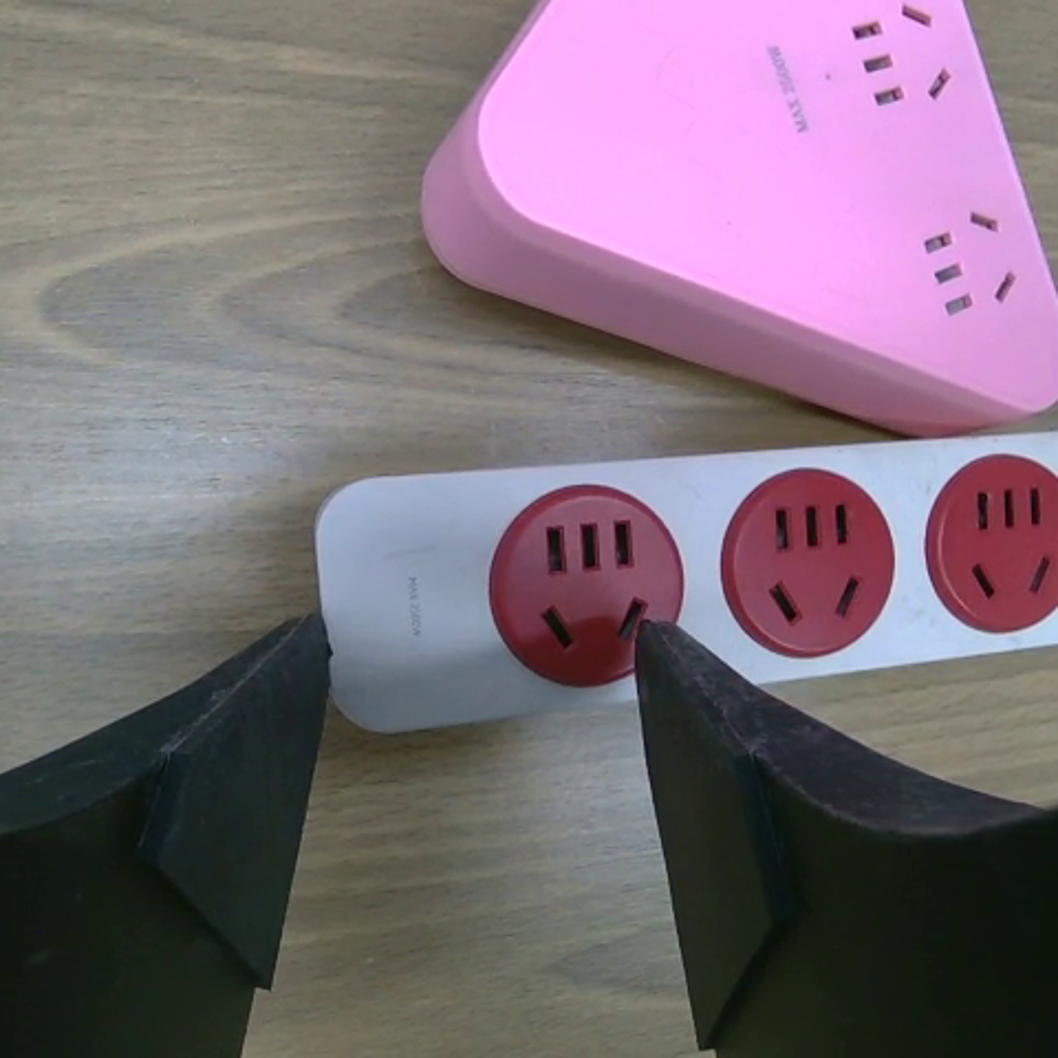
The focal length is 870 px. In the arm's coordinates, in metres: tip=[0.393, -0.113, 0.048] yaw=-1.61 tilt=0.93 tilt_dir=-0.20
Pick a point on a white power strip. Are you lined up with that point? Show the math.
White power strip: at (397, 578)
Spot straight below the gripper: (480, 633)
Offset right in the image: about -0.014 m
Offset up in the image: about 0.010 m
Image right, in the arm's axes = (cos(yaw), sin(yaw)) = (cos(-1.61), sin(-1.61)) = (-0.039, -0.999)
Image up, in the arm's axes = (-sin(yaw), cos(yaw)) = (0.999, -0.039)
Move = offset right * image right + offset up * image up = -0.014 * (-0.039, -0.999) + 0.010 * (0.999, -0.039) = (0.011, 0.014) m
Target = tip + move = (0.393, -0.113) + (0.011, 0.014) = (0.404, -0.099) m
Length of the move = sqrt(0.011^2 + 0.014^2) = 0.018 m
Lined up (within 0.02 m)? 0.018 < 0.02, so yes
